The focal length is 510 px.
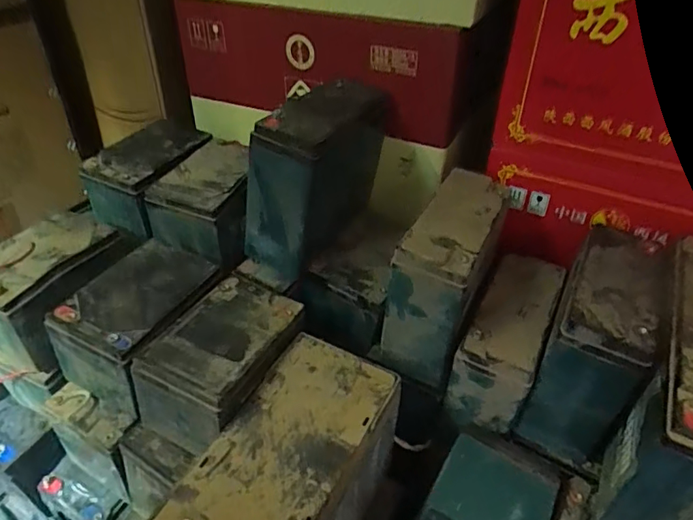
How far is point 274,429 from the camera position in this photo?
448 mm

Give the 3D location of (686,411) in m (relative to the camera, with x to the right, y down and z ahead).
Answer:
(0.238, 0.106, 0.357)

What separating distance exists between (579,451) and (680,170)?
0.30 meters

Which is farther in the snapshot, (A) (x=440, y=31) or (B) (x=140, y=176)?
(B) (x=140, y=176)

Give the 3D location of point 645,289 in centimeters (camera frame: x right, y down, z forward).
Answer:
(27.2, 2.7, 46.5)

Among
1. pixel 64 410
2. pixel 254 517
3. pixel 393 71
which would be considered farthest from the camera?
pixel 393 71

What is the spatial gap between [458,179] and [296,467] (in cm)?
32.9

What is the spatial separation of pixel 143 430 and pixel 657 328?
1.579 feet

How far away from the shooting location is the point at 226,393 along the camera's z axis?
0.44m

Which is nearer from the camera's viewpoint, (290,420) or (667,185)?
(290,420)

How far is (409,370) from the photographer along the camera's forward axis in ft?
1.82

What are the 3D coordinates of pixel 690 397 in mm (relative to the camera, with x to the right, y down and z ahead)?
(245, 98, 364)

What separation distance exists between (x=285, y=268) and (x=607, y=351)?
0.33m

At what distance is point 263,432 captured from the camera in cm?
44.7

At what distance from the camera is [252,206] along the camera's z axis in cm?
56.2

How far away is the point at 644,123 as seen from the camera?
0.50 m

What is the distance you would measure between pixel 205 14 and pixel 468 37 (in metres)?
0.33

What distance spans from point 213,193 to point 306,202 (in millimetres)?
141

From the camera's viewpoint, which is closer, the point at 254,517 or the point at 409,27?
the point at 254,517

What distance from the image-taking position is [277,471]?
0.42 m

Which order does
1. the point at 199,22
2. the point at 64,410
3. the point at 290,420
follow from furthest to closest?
the point at 199,22 → the point at 64,410 → the point at 290,420

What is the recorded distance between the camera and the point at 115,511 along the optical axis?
1.934 ft

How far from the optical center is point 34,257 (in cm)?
54.2
